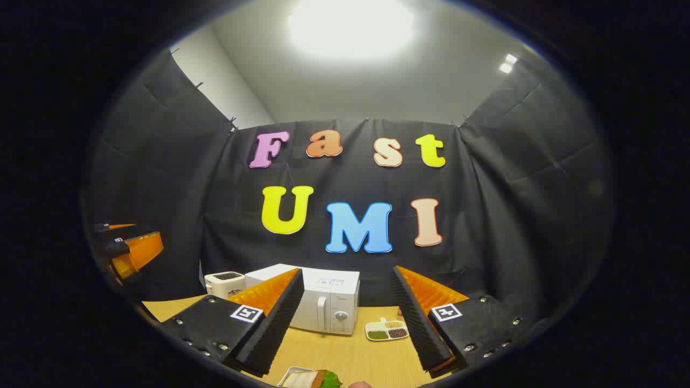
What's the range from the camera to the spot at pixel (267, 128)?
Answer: I'd say 117.6 centimeters.
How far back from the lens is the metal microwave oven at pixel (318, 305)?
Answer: It's 41.3 centimeters away.
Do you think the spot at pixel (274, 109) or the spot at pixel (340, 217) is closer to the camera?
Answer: Looks like the spot at pixel (340, 217).
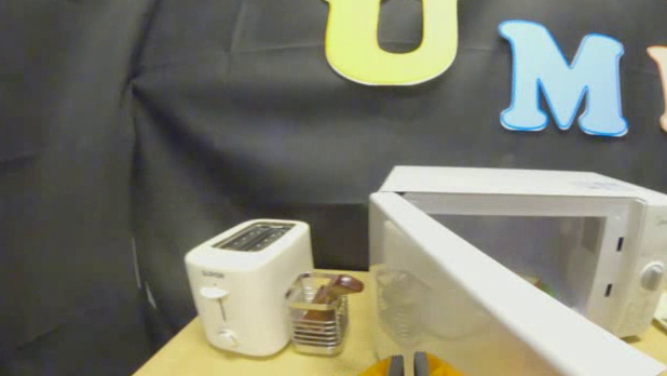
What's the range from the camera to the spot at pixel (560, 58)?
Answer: I'd say 67.6 centimeters.
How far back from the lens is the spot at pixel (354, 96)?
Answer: It's 76.6 centimeters away.
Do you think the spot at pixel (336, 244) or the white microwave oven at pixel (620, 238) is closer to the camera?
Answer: Looks like the white microwave oven at pixel (620, 238).
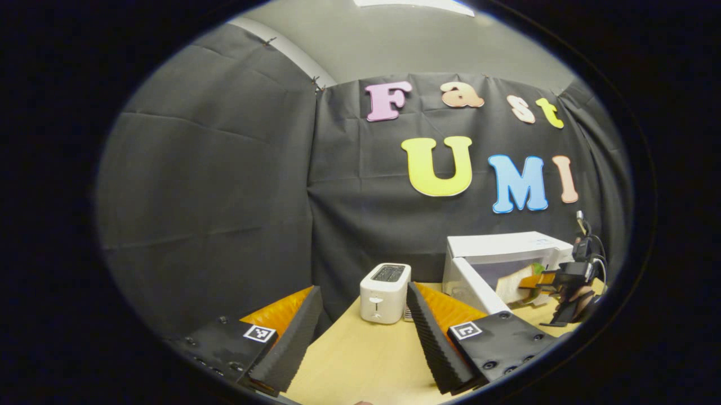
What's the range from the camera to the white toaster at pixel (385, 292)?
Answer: I'd say 46.8 centimeters.
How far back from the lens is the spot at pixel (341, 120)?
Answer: It's 96.9 centimeters away.
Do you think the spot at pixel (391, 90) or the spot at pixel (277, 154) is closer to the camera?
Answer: Looks like the spot at pixel (277, 154).
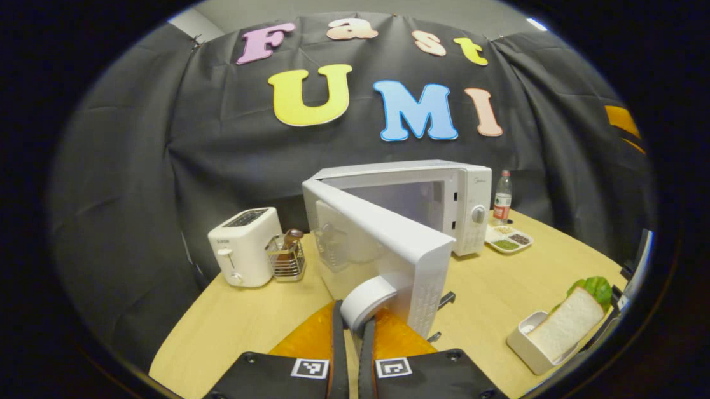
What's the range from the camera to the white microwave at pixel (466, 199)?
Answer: I'd say 43.6 centimeters.
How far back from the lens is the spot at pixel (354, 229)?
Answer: It's 16.6 centimeters away.
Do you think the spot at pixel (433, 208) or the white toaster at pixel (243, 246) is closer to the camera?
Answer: Looks like the white toaster at pixel (243, 246).
